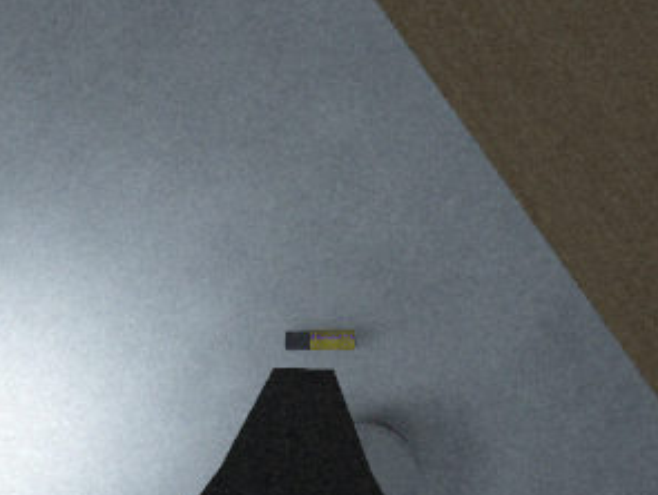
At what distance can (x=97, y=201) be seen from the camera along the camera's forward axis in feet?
1.374

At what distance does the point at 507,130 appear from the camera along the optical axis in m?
1.198

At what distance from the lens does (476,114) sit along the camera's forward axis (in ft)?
3.943

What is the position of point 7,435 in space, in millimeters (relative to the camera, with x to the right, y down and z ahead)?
(-234, 138, 398)

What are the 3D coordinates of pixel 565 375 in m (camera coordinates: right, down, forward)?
(0.171, 0.094, 0.405)

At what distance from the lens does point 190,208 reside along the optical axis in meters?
0.419

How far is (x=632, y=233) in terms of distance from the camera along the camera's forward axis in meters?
1.173

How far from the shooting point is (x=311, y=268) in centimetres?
41.3

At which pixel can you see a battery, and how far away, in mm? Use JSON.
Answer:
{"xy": [320, 340], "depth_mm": 393}

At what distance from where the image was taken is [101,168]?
0.422 m

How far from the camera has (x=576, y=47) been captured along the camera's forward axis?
4.004 ft
